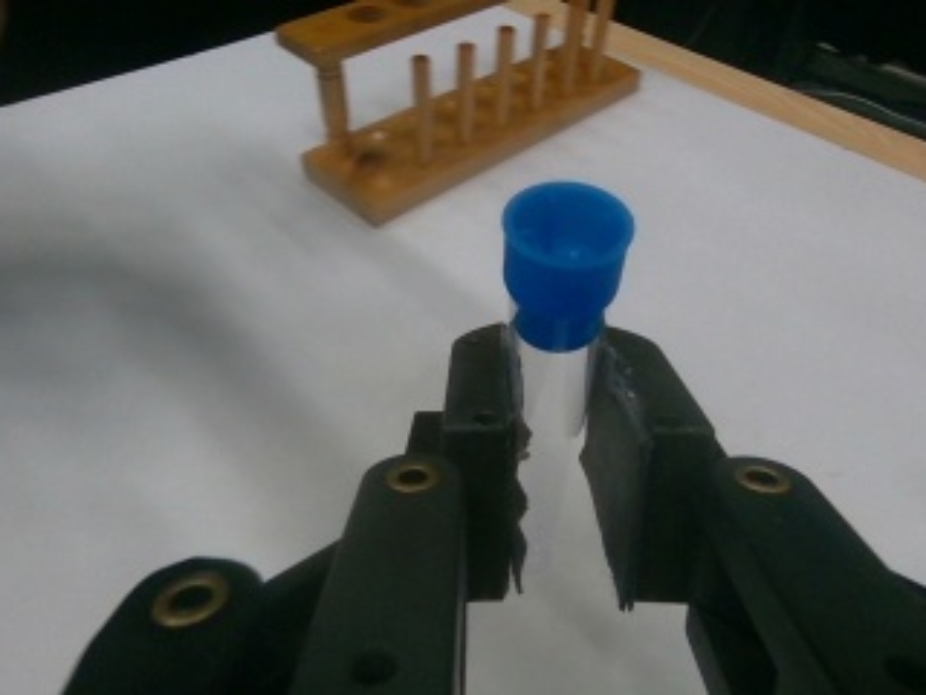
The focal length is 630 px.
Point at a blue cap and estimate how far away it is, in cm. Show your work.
Location: (565, 282)
Edges: (504, 267), (623, 267)
Size in the image = 623 - 504 = 119 px
Physical size ≈ 1.3 cm
Distance from the camera = focal length · physical size / size in the image = 630 · 1.3 / 119 = 6.9 cm
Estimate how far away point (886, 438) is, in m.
0.256
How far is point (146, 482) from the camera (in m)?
0.231
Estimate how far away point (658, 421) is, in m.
0.077
